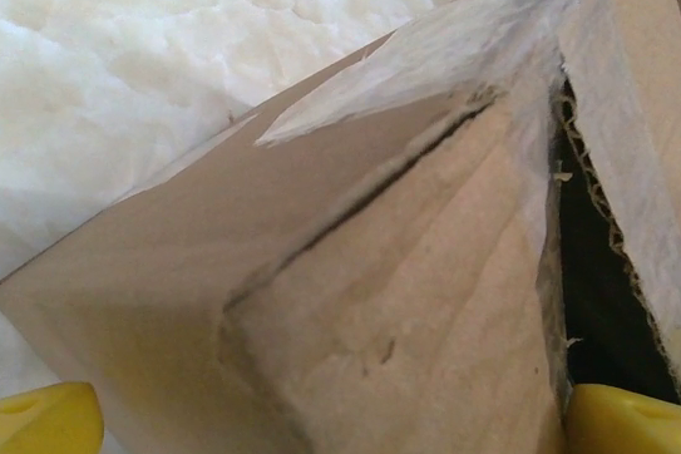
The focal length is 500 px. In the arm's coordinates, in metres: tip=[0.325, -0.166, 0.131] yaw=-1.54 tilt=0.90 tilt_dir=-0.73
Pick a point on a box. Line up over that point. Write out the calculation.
Box: pixel (332, 389)
Spot straight below the gripper: (330, 411)
Offset right in the image ~ -0.026 m
Offset up in the image ~ 0.010 m
Image right, in the arm's axes = (cos(yaw), sin(yaw)) = (cos(-1.54), sin(-1.54)) = (0.031, -1.000)
Image up, in the arm's axes = (-sin(yaw), cos(yaw)) = (1.000, 0.031)
Move = offset right * image right + offset up * image up = -0.026 * (0.031, -1.000) + 0.010 * (1.000, 0.031) = (0.009, 0.026) m
New position = tip + move = (0.325, -0.166) + (0.009, 0.026) = (0.334, -0.140) m
Distance to move = sqrt(0.009**2 + 0.026**2) = 0.028 m
Lined up already (within 0.02 m)? 0.028 >= 0.02, so no
